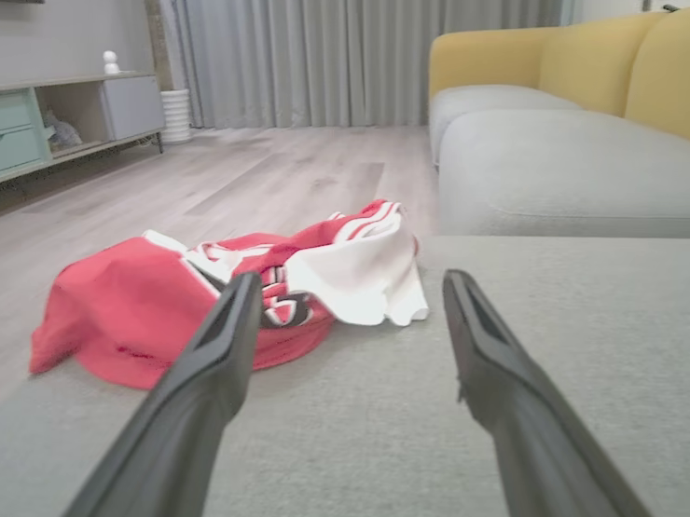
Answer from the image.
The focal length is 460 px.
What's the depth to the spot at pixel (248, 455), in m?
The spot at pixel (248, 455) sits about 0.231 meters away.

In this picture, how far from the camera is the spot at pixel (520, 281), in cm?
Roughly 36.7 centimeters from the viewpoint.

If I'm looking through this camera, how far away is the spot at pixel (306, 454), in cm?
Approximately 22.9 centimeters.

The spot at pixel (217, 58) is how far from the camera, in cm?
It's 375.7 centimeters away.

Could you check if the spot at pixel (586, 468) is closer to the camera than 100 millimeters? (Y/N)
Y.

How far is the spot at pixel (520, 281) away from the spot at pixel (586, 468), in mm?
328 millimeters or so.

